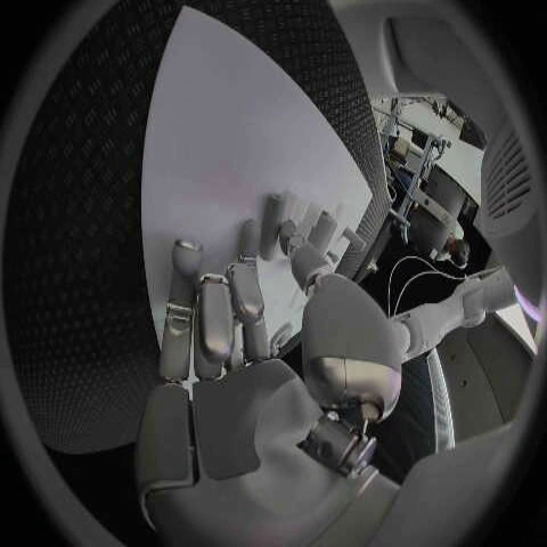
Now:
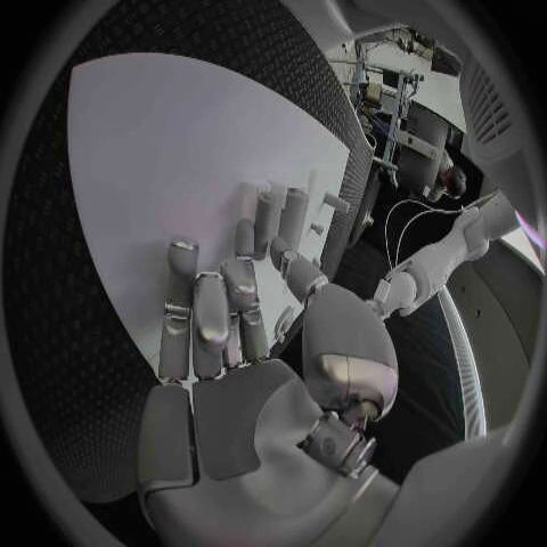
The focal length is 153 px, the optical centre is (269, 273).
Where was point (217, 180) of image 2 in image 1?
[269, 175]
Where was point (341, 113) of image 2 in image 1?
[372, 158]
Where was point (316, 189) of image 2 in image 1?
[339, 219]
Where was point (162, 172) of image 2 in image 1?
[229, 144]
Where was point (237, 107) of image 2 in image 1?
[299, 121]
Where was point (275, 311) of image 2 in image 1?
[273, 324]
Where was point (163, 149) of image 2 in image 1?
[236, 125]
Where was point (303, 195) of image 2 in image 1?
[333, 218]
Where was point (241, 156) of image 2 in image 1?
[291, 163]
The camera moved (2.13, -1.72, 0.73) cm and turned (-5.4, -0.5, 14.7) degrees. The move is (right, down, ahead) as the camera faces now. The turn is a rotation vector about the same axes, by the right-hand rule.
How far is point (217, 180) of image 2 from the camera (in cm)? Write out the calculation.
Match in image 1: (269, 175)
Lens distortion: too large to triangulate
Depth by eye ≈ 9.9 cm
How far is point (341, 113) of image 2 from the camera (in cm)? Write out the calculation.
Match in image 1: (372, 158)
Lens distortion: too large to triangulate
Depth by eye ≈ 19.3 cm
